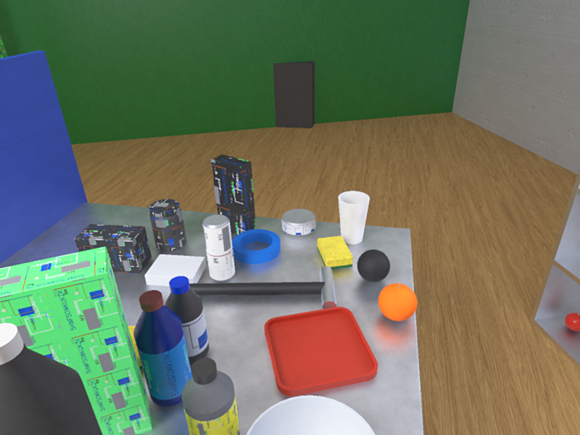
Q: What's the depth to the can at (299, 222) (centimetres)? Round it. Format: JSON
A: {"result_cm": 103}
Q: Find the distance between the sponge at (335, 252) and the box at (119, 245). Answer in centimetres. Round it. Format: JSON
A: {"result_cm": 46}
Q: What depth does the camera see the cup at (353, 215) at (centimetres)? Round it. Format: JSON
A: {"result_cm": 96}
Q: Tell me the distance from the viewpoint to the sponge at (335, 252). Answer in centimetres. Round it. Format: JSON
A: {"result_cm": 93}
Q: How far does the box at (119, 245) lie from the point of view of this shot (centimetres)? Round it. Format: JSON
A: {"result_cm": 89}
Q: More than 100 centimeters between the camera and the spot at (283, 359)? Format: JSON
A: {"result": false}
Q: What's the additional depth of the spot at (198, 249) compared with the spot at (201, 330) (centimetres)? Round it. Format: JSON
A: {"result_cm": 32}
